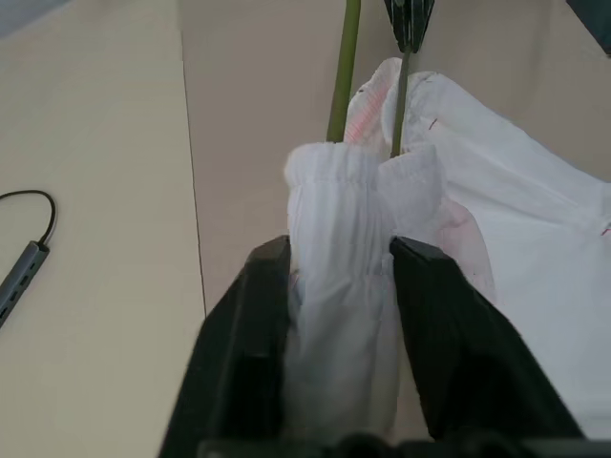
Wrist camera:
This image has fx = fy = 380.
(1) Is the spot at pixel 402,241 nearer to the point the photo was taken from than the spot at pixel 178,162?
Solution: yes
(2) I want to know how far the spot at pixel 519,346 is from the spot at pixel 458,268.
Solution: 0.018 m
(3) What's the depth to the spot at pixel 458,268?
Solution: 0.073 m
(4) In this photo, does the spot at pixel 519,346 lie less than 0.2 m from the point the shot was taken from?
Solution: yes
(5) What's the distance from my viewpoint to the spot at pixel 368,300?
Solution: 0.080 m
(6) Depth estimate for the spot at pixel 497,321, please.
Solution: 0.069 m
